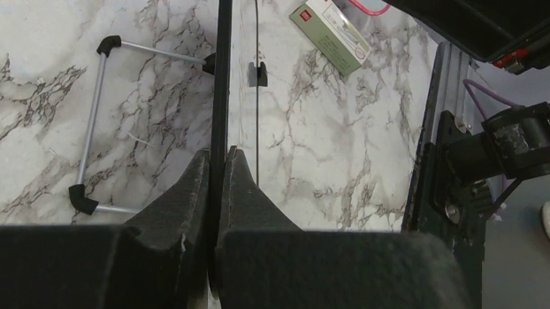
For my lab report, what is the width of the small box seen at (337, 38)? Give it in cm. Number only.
5.3
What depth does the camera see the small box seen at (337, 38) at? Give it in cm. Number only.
49.2
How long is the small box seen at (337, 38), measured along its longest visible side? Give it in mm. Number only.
107
